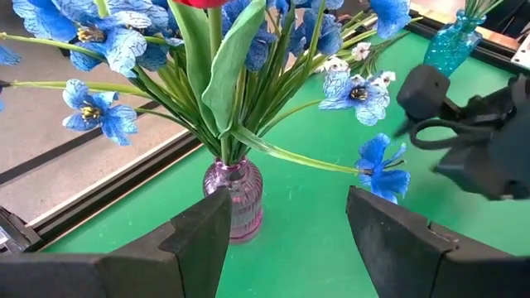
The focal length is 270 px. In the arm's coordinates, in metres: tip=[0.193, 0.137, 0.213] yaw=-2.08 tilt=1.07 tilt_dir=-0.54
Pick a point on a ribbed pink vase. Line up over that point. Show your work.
Ribbed pink vase: pixel (240, 177)
Going straight down, the gripper lands: below the image
Gap right in the image ≈ -0.029 m
Gap up in the image ≈ 0.085 m
Image right, in the arm's axes = (cos(yaw), sin(yaw)) = (cos(-2.08), sin(-2.08)) = (-0.487, -0.873)
Image up, in the arm's axes = (-sin(yaw), cos(yaw)) = (0.873, -0.487)
Move = gap right * image right + gap up * image up = -0.029 * (-0.487, -0.873) + 0.085 * (0.873, -0.487) = (0.088, -0.016) m
New position = tip + move = (0.193, 0.137) + (0.088, -0.016) = (0.281, 0.121) m
Distance to move = sqrt(0.088^2 + (-0.016)^2) = 0.089 m
Lined up to begin with (within 0.02 m)? 0.089 >= 0.02, so no
